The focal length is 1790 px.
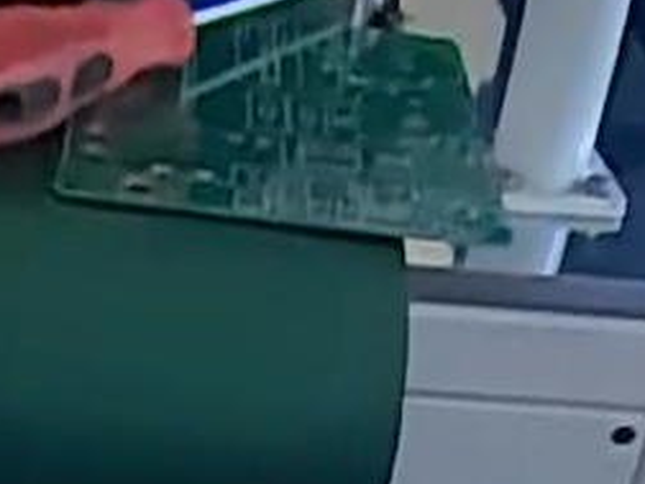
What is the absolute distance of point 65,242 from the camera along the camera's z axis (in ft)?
1.523

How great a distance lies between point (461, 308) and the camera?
0.709m

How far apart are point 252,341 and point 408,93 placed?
0.476 ft

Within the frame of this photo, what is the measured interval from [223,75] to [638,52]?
34.3cm

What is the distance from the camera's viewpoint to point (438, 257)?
2.269ft

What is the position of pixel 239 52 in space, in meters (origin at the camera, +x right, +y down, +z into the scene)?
(-0.028, -0.064, 0.612)

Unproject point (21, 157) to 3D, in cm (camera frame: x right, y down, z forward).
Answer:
(-8.2, -2.3, 48.5)

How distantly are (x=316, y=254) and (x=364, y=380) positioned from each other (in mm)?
40

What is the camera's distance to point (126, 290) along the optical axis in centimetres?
47.0

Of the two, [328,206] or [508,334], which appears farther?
[508,334]

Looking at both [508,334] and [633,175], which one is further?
[633,175]

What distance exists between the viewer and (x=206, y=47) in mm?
618

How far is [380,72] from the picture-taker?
0.610 m

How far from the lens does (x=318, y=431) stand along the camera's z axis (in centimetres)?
46.5

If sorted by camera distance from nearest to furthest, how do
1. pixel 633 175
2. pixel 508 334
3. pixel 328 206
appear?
1. pixel 328 206
2. pixel 508 334
3. pixel 633 175

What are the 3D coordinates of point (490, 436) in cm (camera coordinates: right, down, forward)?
(7.0, 8.1, 75.6)

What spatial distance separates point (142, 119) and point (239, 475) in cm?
11.2

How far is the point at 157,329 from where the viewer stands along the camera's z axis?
46.8 cm

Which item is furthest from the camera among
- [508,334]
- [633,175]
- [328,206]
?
[633,175]

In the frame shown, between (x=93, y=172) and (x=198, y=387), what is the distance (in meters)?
0.071

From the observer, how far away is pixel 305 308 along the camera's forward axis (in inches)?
18.84
